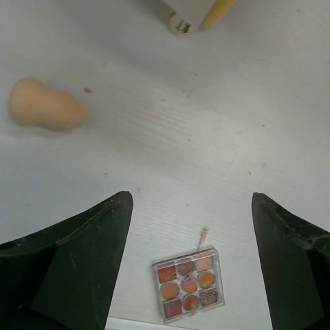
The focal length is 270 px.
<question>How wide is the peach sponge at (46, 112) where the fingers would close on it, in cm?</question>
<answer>I'd estimate 3.3 cm.</answer>
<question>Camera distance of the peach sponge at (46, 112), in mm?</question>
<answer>212 mm.</answer>
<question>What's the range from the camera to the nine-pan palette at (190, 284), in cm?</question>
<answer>Depth: 29.4 cm.</answer>
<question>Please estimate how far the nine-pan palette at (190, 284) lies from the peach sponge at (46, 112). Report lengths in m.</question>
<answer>It's about 0.219 m.</answer>
